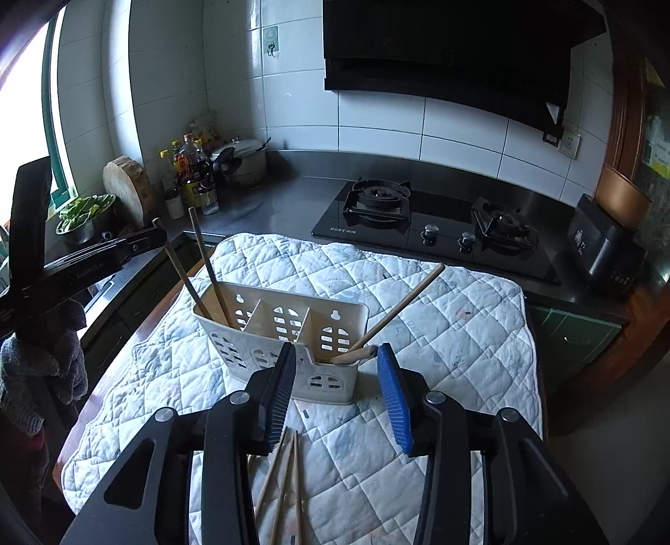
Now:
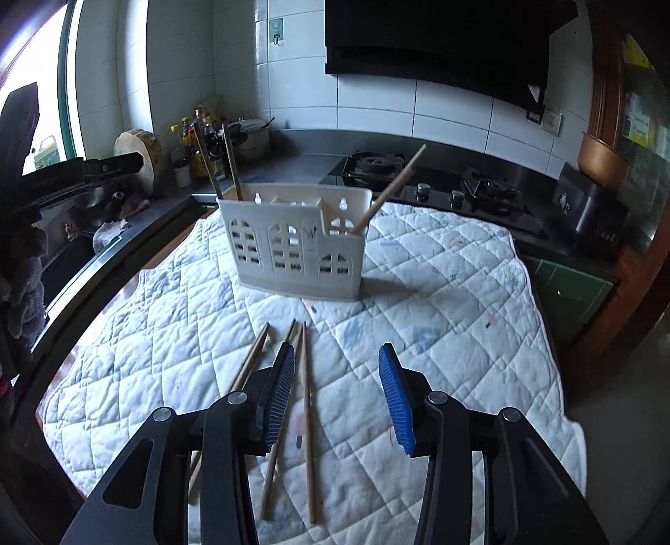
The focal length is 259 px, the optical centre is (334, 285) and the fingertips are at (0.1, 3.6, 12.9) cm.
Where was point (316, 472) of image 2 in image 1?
out of view
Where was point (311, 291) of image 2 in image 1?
[303, 396]
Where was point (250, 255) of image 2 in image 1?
[236, 361]
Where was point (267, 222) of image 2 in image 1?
[249, 345]
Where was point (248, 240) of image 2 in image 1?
[233, 351]
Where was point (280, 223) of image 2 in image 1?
[263, 349]
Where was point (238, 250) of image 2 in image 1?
[224, 354]
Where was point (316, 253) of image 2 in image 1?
[305, 375]
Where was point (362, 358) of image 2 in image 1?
[351, 470]
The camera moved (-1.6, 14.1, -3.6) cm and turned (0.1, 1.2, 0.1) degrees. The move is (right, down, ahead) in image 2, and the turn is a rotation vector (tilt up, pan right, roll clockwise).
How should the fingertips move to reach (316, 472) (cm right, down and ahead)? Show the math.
In image 1: out of view, so can't triangulate
Depth ≈ 19.6 cm
Right of the camera ≈ -1.6 cm
Down from the camera ≈ 17.5 cm
From the fingertips = (right, down, depth) − fingertips = (-1.6, 17.5, 19.6) − (0.1, 3.6, 12.9) = (-1.7, 13.9, 6.7) cm
Is that point where the fingertips would close? no
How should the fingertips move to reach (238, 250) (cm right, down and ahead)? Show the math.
In image 1: (224, 354)
Lens distortion: too large to triangulate
Depth ≈ 34.3 cm
Right of the camera ≈ -13.3 cm
Down from the camera ≈ -4.9 cm
From the fingertips = (right, down, depth) − fingertips = (-13.3, -4.9, 34.3) − (0.1, 3.6, 12.9) = (-13.4, -8.5, 21.4) cm
Is that point where the fingertips would close? no
